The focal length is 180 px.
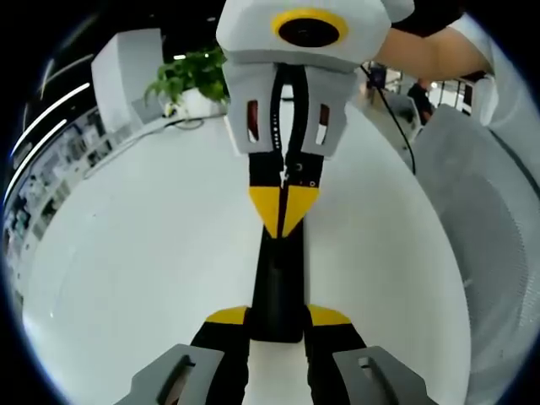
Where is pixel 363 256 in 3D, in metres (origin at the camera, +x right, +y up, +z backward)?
(0.080, -0.038, -0.156)

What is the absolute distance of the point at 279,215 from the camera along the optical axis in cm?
13.8

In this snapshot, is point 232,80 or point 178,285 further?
point 178,285

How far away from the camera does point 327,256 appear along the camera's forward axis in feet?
0.522

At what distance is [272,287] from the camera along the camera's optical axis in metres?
0.132

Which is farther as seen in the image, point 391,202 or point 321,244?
point 391,202

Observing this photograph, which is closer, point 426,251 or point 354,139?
point 426,251

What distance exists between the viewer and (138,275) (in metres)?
0.146

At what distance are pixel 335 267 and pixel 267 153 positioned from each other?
0.363ft

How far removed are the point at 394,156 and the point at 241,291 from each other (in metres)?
0.356

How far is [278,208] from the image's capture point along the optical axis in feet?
0.427

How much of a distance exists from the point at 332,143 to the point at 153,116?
6.962 feet

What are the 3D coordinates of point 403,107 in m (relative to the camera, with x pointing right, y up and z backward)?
(1.648, 1.446, -1.611)

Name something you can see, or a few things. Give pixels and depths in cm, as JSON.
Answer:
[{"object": "slim black remote control", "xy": [277, 283], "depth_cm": 13.4}, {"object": "white round table", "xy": [135, 253], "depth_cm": 16.5}, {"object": "potted plant", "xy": [190, 76], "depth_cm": 37.4}]

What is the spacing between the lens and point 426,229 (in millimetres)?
168

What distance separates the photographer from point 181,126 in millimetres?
533

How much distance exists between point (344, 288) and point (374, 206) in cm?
11.5

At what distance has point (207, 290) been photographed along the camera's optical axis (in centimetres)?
14.0
